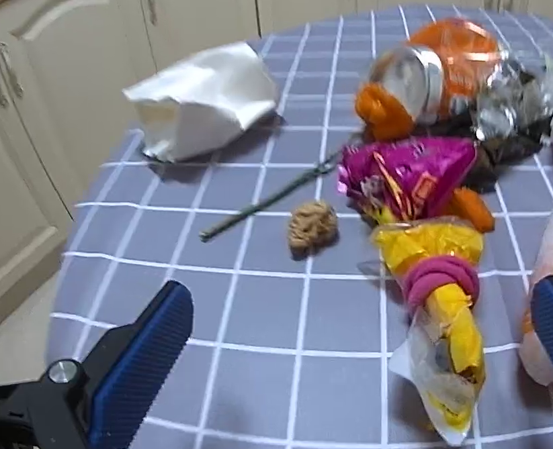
Could you work out the distance between the grey checked cloth located at (290, 443) and the brown crumb ball located at (314, 228)? A rough figure will do.
10 centimetres.
Tell me the distance from the viewpoint to the orange can located at (435, 77). A rough figure will do.
22 centimetres.
In this image, is the point at (328, 387) over 20 centimetres away from the camera? Reply YES or NO.
NO.
depth from camera for the purple wrapper located at (408, 174)
A rough figure will do.
18 centimetres.
Which is farther out, the brown crumb ball located at (314, 228) or the crumpled white tissue located at (206, 106)?
The crumpled white tissue.
Pick the nearer of the grey checked cloth located at (290, 443) and the point at (214, 254).
The grey checked cloth located at (290, 443).
How far does the point at (304, 126) lie from the point of view of this shot? A rough figure will do.
27 centimetres.
